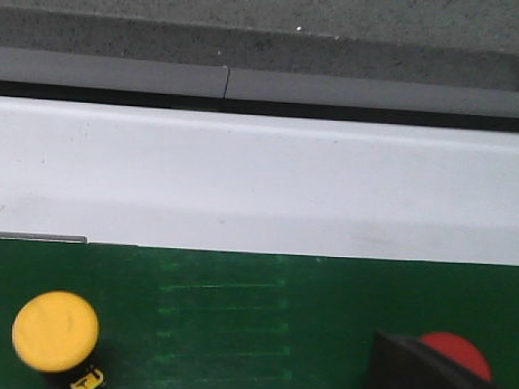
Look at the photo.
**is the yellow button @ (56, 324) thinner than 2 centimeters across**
no

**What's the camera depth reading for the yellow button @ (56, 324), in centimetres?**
26.4 centimeters

